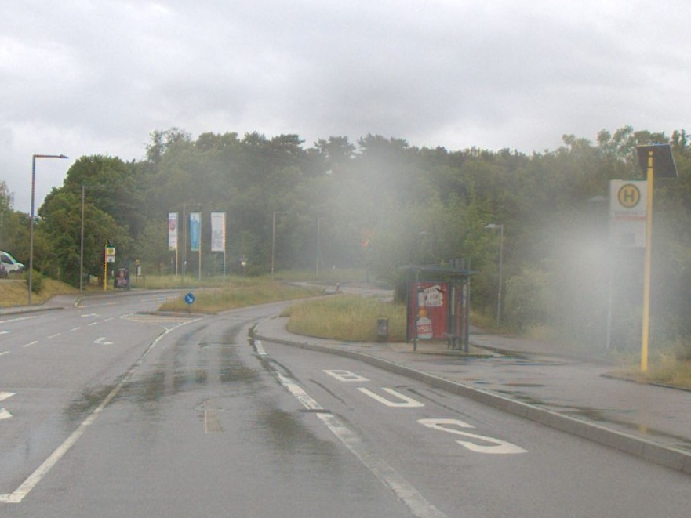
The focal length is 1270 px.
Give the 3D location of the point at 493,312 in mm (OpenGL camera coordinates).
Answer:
(6817, -2346, -59200)

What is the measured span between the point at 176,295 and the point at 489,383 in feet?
191

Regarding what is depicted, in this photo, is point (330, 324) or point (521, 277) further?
point (521, 277)

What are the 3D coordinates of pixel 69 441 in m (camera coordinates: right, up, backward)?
(-2.72, -1.71, -12.27)

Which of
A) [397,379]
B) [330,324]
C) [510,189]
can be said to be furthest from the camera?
[510,189]

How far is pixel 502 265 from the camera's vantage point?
190ft

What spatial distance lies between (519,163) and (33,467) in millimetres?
53120

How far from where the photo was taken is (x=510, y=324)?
5287cm

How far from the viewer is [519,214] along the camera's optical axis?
2346 inches

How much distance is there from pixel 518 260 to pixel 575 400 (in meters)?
44.1

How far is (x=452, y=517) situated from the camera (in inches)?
338

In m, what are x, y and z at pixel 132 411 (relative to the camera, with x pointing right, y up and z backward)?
(-2.60, -1.77, -15.28)

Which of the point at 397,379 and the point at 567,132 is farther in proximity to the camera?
the point at 567,132

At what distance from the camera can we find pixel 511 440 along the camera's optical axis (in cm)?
1296

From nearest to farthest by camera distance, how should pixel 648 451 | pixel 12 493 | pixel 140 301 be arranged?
pixel 12 493 → pixel 648 451 → pixel 140 301

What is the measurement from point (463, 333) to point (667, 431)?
24262 millimetres

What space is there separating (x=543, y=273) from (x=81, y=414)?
130ft

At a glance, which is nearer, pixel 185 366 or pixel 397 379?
pixel 397 379

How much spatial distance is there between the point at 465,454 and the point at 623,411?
3549 millimetres

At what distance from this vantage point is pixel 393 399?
59.5ft

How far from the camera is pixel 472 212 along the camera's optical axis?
78160mm

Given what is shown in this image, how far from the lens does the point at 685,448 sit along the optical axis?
490 inches

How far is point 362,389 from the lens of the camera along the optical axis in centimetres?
1957
